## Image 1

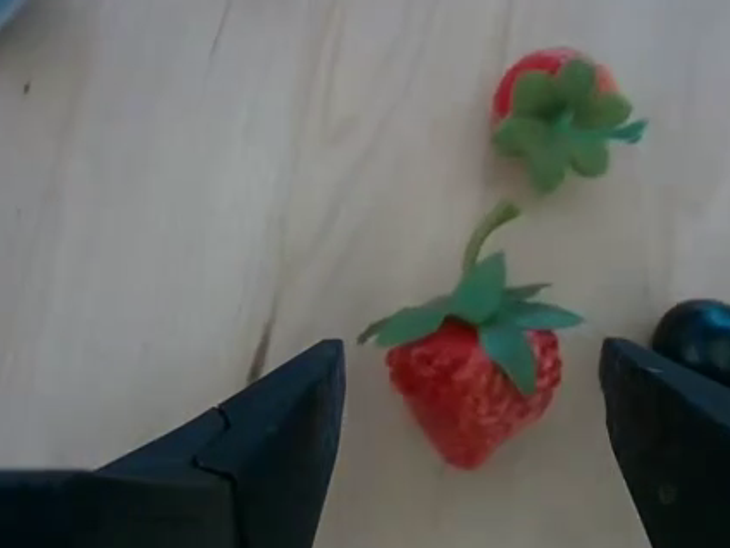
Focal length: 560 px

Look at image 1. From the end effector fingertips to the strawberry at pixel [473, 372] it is 1 cm.
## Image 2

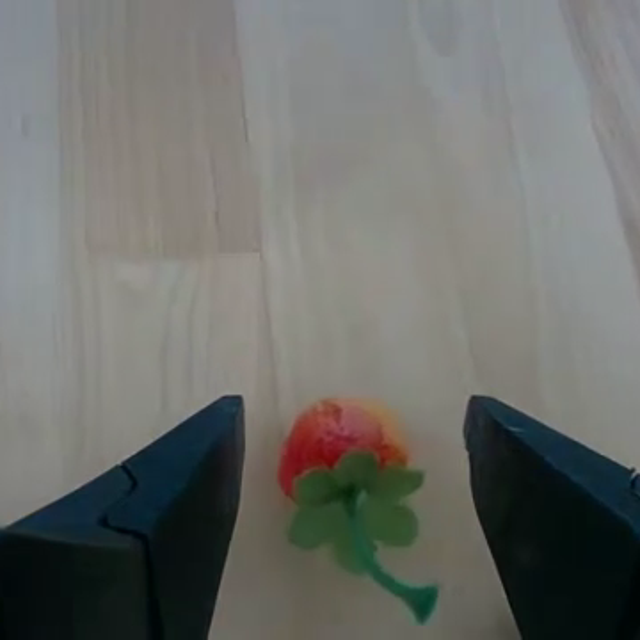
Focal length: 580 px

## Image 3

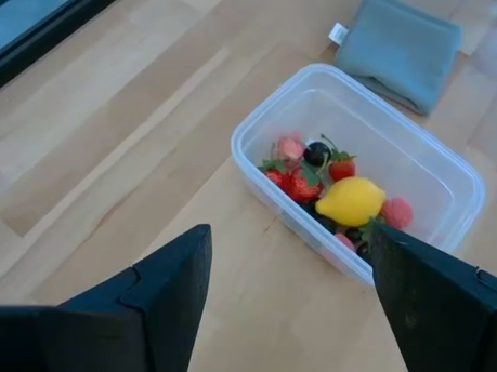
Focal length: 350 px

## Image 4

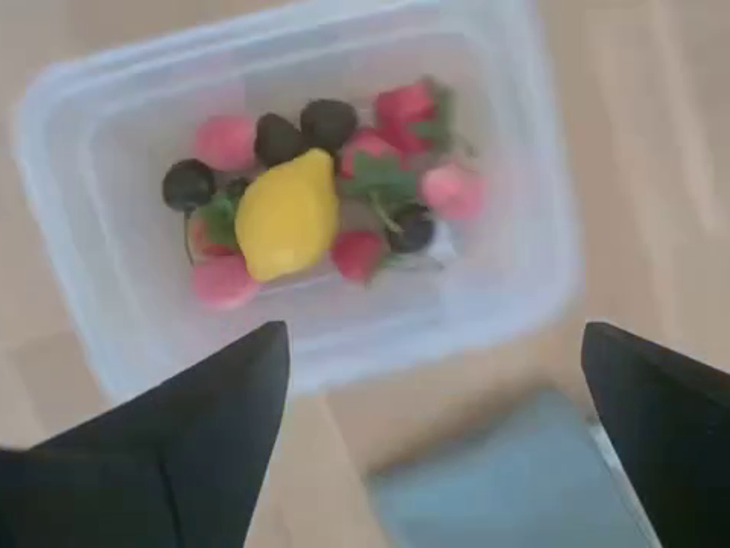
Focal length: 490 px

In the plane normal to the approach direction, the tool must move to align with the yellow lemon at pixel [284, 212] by 5 cm to the left and 1 cm up.
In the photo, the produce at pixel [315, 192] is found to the left of the gripper.
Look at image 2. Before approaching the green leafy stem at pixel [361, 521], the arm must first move 0 cm to the right and 2 cm down.
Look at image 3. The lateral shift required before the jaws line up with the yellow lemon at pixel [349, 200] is 7 cm to the right.
